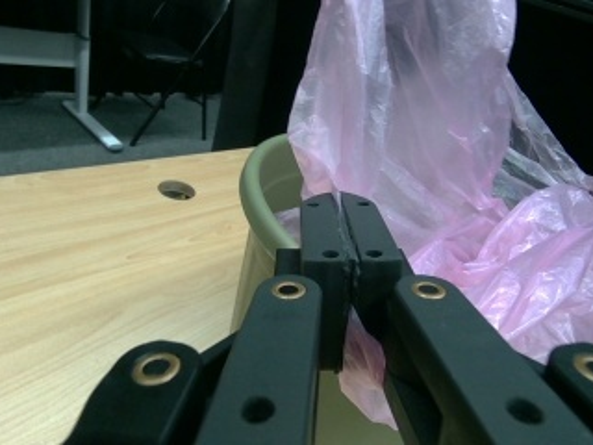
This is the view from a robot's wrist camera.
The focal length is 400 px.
Query: If I'm looking through this camera, how far away is point column 84, row 330 (inches)?
Result: About 13.0 inches
Query: Depth reading at point column 575, row 136 (inches)?
Result: About 35.2 inches
Query: What is the distance between point column 125, row 334 and point column 0, row 310, measured point to point (inches)?
Result: About 3.8 inches
Query: How far away does point column 60, row 88 sit from the point where this was shot (inches)?
Result: About 82.5 inches
Query: Judging from the image, how far is point column 575, row 136 from point column 60, row 88 (inches)?
Result: About 89.4 inches
Query: Measure how far point column 269, row 303 and point column 84, row 330 are from each other. (Unit: inches)
Result: About 12.6 inches
Query: Estimate how far from the lens point column 125, row 334 is. (Unit: inches)
Result: About 13.4 inches
